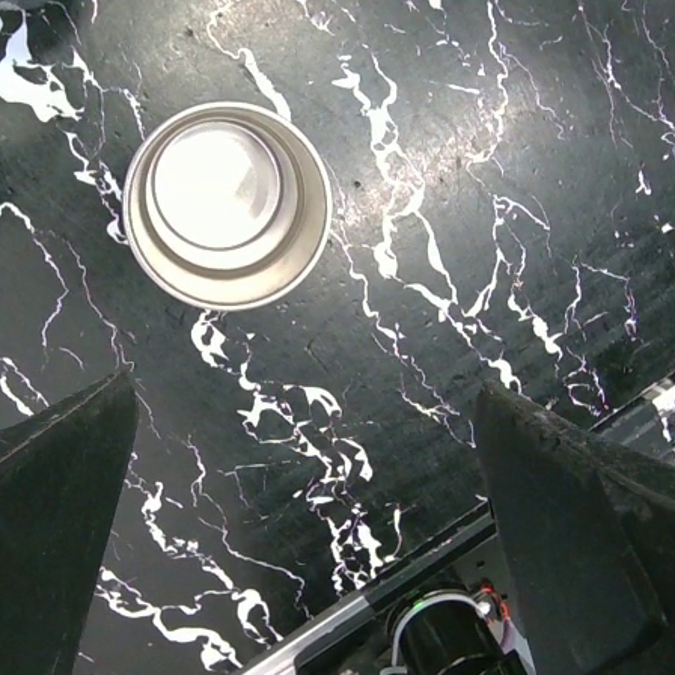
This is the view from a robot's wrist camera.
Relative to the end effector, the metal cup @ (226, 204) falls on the left.
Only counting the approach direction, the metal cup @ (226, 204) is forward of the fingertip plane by 15 cm.
